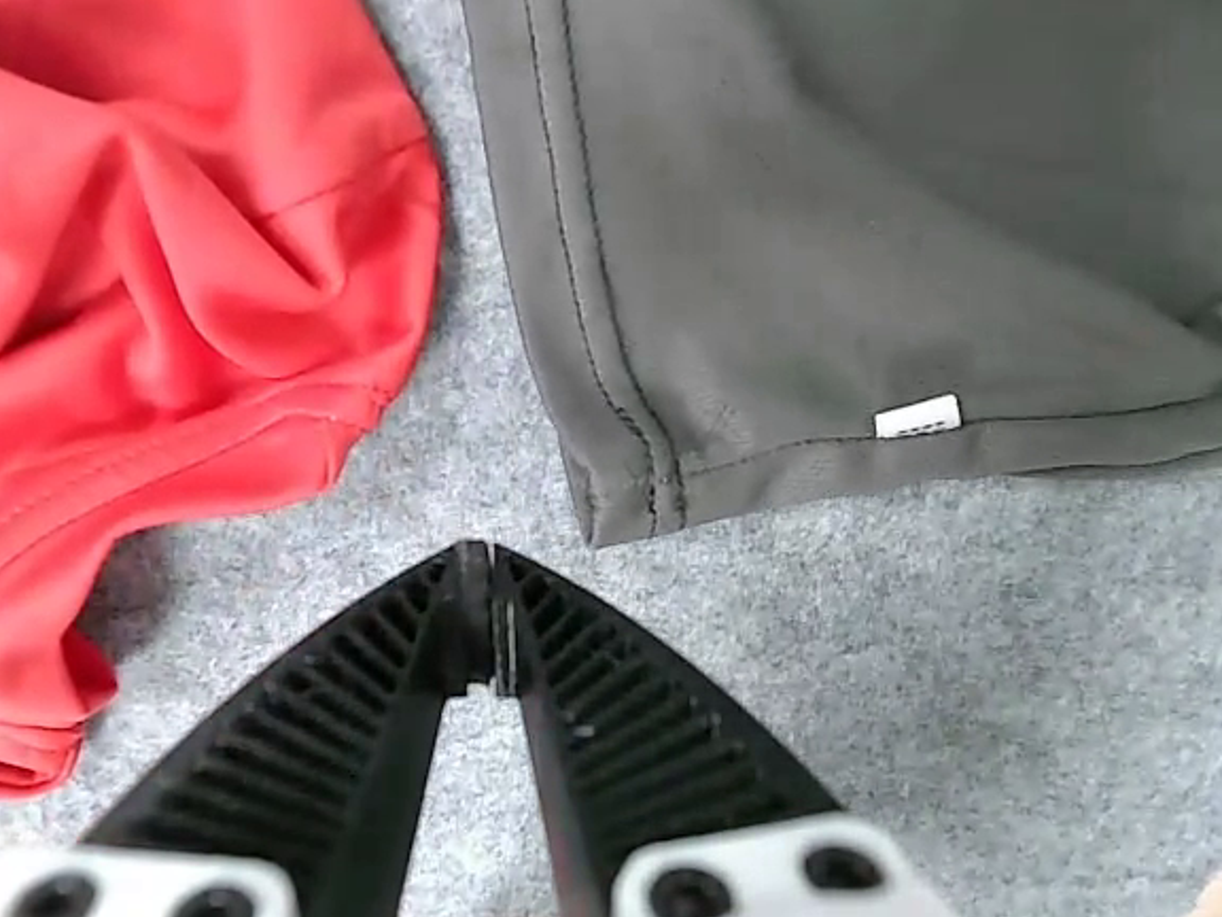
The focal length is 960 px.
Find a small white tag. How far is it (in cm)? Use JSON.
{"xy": [936, 414], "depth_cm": 20.6}
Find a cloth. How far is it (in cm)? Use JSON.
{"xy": [208, 381], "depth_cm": 19.4}
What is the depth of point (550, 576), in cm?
12.1
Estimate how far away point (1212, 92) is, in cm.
19.0
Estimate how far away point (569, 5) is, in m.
0.190
